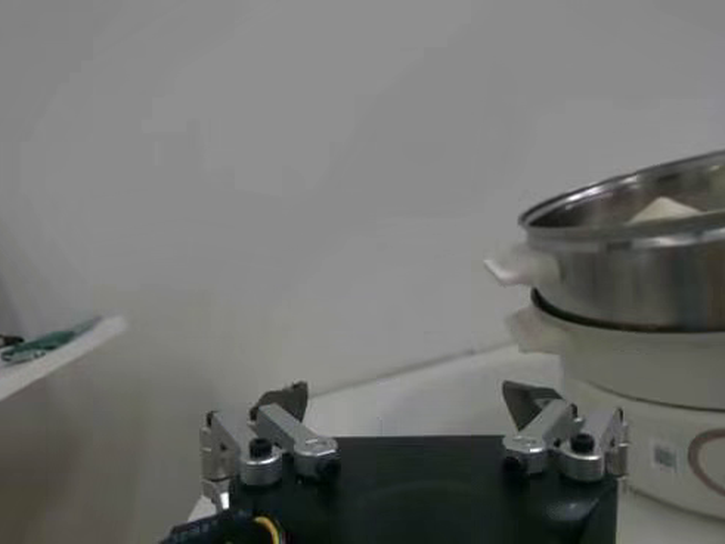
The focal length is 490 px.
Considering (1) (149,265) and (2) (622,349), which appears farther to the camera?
(1) (149,265)

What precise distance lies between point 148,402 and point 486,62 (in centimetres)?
71.2

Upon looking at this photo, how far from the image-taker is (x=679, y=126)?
2.137ft

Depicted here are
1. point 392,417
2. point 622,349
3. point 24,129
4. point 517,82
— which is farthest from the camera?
point 24,129

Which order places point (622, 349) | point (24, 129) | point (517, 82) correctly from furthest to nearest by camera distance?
point (24, 129) > point (517, 82) > point (622, 349)

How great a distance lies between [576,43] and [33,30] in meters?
0.741

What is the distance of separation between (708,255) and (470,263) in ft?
1.442

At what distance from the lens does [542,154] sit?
669 mm

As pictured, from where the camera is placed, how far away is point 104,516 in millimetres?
810

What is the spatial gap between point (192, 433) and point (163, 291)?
0.761 ft

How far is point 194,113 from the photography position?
0.688 meters

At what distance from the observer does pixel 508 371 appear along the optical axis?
0.630 m

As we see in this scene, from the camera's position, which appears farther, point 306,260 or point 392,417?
point 306,260

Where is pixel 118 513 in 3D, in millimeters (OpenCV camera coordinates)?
(-403, 399, 808)

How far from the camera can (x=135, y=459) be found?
79.0cm

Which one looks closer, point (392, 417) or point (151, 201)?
point (392, 417)

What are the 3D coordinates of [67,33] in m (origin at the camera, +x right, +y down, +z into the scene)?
(-0.405, -0.327, 0.679)

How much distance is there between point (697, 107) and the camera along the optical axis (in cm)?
64.5

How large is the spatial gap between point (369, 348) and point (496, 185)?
0.302 meters

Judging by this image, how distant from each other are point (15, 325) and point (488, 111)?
2.547 ft

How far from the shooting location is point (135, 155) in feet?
2.310

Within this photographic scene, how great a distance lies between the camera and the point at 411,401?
630 millimetres

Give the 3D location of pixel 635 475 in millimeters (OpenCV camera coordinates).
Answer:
(200, 149, 344)
